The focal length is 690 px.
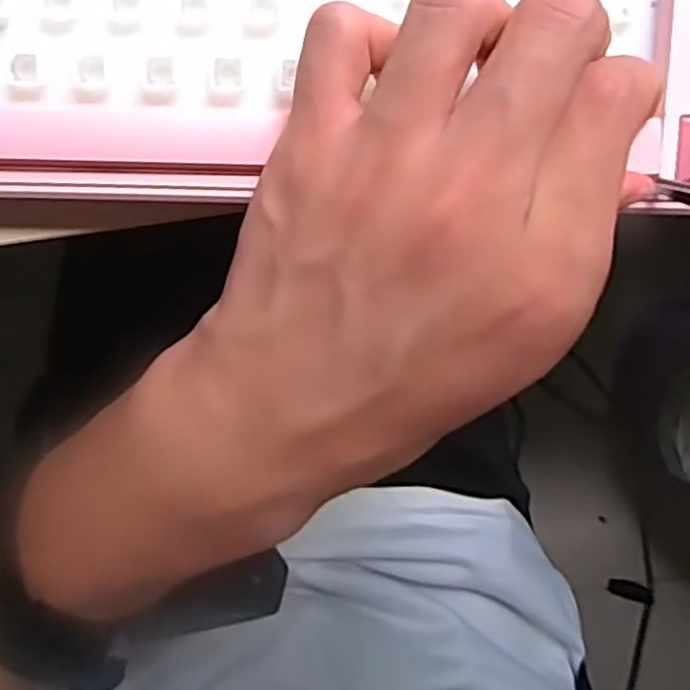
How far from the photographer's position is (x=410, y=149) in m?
0.147

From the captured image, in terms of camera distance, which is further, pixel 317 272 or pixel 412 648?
pixel 412 648

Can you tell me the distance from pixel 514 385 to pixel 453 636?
10.76 inches

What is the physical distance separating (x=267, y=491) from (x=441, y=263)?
0.070 metres

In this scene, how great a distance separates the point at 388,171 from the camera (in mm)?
149

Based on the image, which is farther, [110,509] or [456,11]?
[110,509]

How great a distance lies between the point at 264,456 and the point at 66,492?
68 millimetres

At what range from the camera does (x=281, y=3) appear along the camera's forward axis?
174 mm

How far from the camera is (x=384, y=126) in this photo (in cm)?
14.9

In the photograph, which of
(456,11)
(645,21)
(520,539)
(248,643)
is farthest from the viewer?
(520,539)

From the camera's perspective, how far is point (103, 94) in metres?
0.176

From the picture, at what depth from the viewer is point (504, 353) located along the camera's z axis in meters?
0.155

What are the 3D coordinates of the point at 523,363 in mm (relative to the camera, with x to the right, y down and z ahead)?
(36, 2, 158)

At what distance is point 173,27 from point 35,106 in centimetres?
4.5

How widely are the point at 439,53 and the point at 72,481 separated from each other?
151mm

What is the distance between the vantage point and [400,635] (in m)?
0.397

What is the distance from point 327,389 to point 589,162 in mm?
75

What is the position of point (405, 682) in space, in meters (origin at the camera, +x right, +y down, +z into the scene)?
(0.024, 0.152, 0.390)

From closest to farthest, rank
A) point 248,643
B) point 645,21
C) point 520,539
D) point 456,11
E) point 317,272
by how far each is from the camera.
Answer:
point 456,11
point 317,272
point 645,21
point 248,643
point 520,539

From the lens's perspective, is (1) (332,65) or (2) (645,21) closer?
(1) (332,65)

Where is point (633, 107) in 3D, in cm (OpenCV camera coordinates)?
(6.1, -5.2, 15.0)

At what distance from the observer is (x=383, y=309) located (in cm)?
15.5

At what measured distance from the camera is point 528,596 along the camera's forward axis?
450 mm
